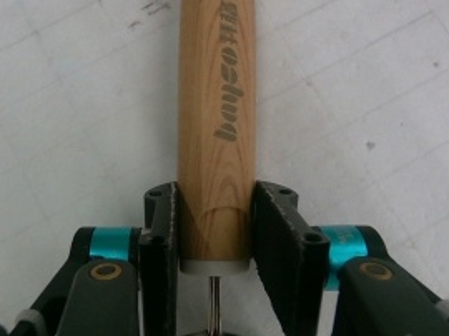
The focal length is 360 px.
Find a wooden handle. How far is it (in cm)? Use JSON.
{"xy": [215, 125], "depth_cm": 8.6}
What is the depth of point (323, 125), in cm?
11.0
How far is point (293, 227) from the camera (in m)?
0.07
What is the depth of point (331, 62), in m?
0.11
